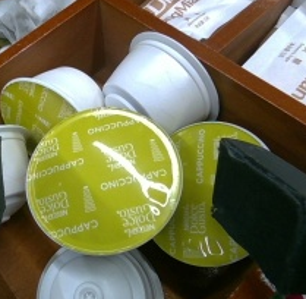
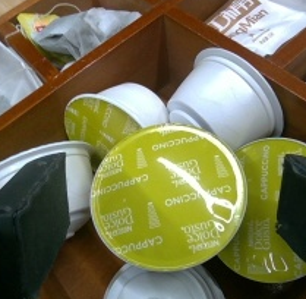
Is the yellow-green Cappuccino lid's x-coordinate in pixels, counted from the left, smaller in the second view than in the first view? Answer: No
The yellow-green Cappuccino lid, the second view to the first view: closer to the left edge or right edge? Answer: Left edge
